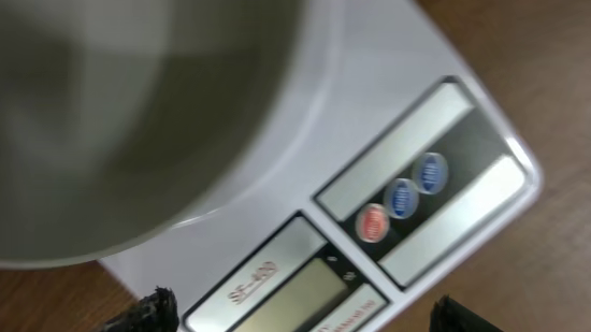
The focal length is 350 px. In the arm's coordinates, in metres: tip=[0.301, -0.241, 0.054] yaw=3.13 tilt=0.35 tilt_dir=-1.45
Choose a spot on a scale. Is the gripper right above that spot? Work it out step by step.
Scale: at (339, 221)
Going straight down, the gripper lands at: (312, 264)
Error right in the image ≈ 0.010 m
Error up in the image ≈ 0.018 m
Image right, in the arm's axes = (cos(yaw), sin(yaw)) = (cos(3.13), sin(3.13)) = (-1.000, 0.012)
Image up, in the arm's axes = (-sin(yaw), cos(yaw)) = (-0.012, -1.000)
Move = error right × image right + error up × image up = 0.010 × (-1.000, 0.012) + 0.018 × (-0.012, -1.000) = (-0.010, -0.018) m
Goal = tip + move = (0.301, -0.241) + (-0.010, -0.018) = (0.291, -0.259) m
Length of the move = √((-0.010)² + (-0.018)²) = 0.021 m
Lined up (within 0.02 m)? 0.021 ≥ 0.02, so no
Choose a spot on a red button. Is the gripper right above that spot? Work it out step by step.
Red button: at (372, 224)
Going straight down, the gripper lands at: (312, 264)
Error right in the image ≈ 0.023 m
Error up in the image ≈ 0.017 m
Image right, in the arm's axes = (cos(yaw), sin(yaw)) = (cos(3.13), sin(3.13)) = (-1.000, 0.012)
Image up, in the arm's axes = (-sin(yaw), cos(yaw)) = (-0.012, -1.000)
Move = error right × image right + error up × image up = 0.023 × (-1.000, 0.012) + 0.017 × (-0.012, -1.000) = (-0.023, -0.017) m
Goal = tip + move = (0.301, -0.241) + (-0.023, -0.017) = (0.278, -0.258) m
Length of the move = √((-0.023)² + (-0.017)²) = 0.029 m
Lined up (within 0.02 m)? 0.029 ≥ 0.02, so no
